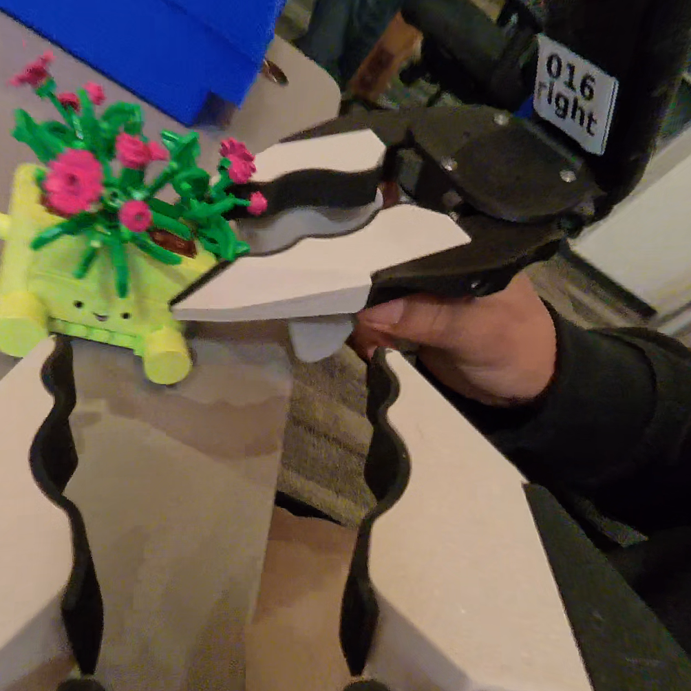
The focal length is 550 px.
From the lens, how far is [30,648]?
5.5 centimetres

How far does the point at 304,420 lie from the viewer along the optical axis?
123.5 cm

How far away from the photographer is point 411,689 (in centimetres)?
6.8

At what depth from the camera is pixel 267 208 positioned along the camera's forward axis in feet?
0.705

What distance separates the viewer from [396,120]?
24.4 centimetres

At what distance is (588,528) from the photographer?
0.371 m

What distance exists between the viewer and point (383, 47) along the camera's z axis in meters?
2.452
